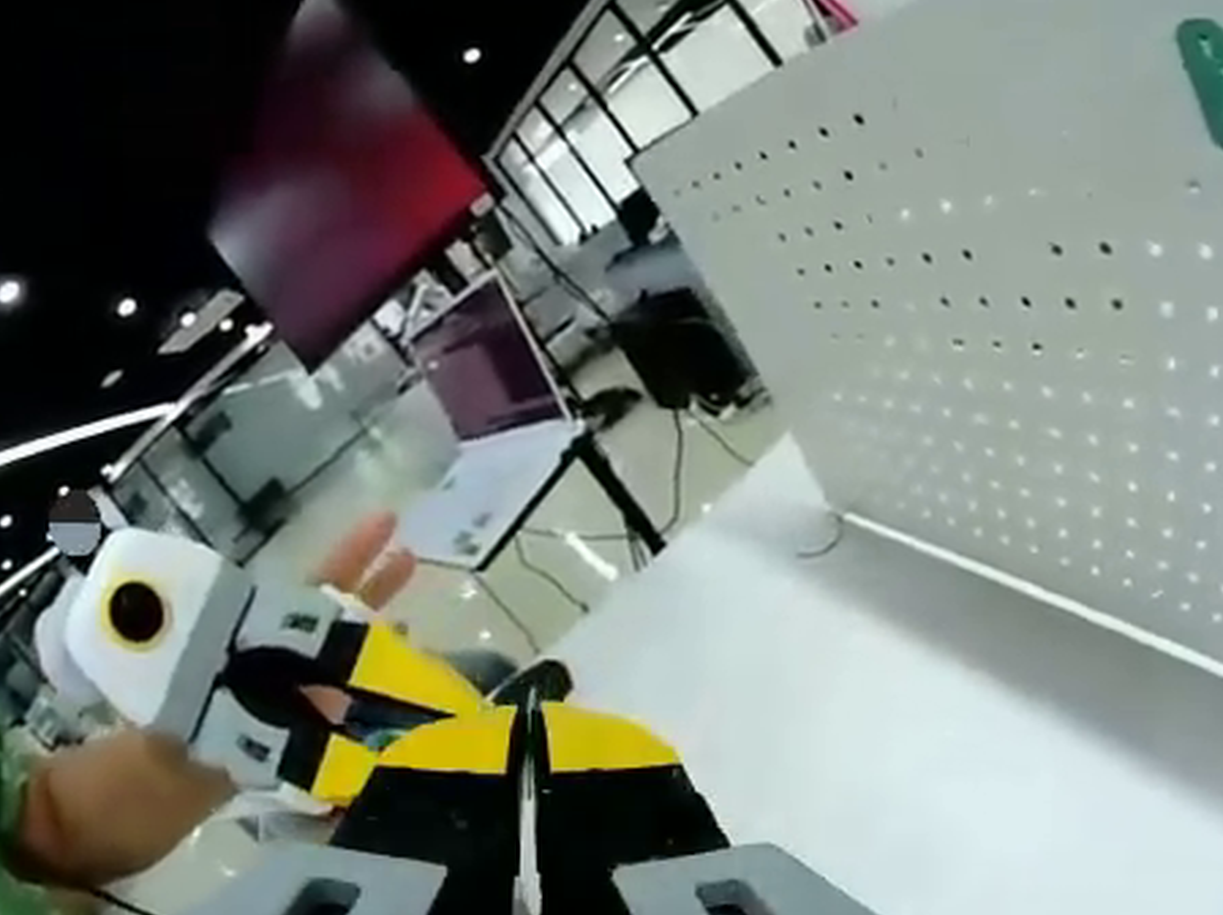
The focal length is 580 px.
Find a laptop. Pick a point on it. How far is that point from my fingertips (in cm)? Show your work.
Where the fingertips would meet: at (576, 675), depth ≈ 12.8 cm
Laptop: at (475, 349), depth ≈ 87.7 cm
Ahead = object depth - fingertip depth = 87.7 - 12.8 = 74.9 cm
Right of the fingertips ≈ -9.4 cm
Down from the fingertips ≈ -19.4 cm
Straight-line distance = √(ahead² + right² + down²) = √(74.9² + (-9.4)² + (-19.4)²) = 77.9 cm
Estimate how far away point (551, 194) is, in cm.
586.7
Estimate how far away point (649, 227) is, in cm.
271.9
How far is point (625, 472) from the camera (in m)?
2.746
